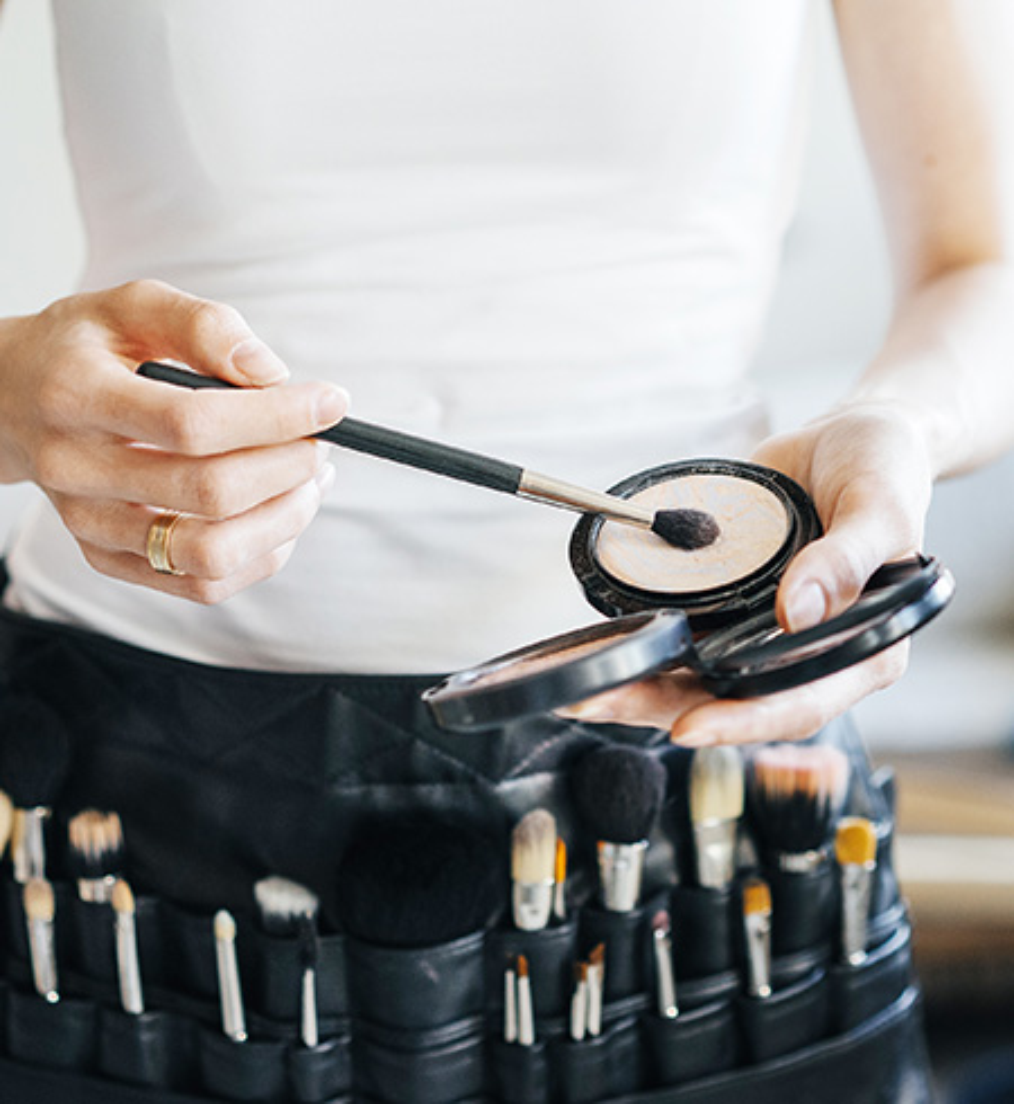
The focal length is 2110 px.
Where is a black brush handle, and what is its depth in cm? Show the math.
Location: (381, 442)
Endpoints: (143, 366), (517, 483)
Apparent size = sqrt((517 - 143)^2 + (483 - 366)^2) = 392 px
Real size ≈ 10.9 cm
Depth = focal length * real size / apparent size = 2110 * 10.9 / 392 = 58.7 cm
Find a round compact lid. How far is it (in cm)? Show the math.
Location: (559, 670)
Endpoints: (431, 713), (688, 629)
Apparent size = sqrt((688 - 431)^2 + (713 - 629)^2) = 270 px
Real size ≈ 6.9 cm
Depth = focal length * real size / apparent size = 2110 * 6.9 / 270 = 53.9 cm
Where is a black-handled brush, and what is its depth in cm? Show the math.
Location: (485, 469)
Endpoints: (138, 370), (715, 537)
Apparent size = sqrt((715 - 138)^2 + (537 - 370)^2) = 601 px
Real size ≈ 17.0 cm
Depth = focal length * real size / apparent size = 2110 * 17.0 / 601 = 59.7 cm
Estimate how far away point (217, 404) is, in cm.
55.0
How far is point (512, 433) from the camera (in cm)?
68.2
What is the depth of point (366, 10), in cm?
66.4
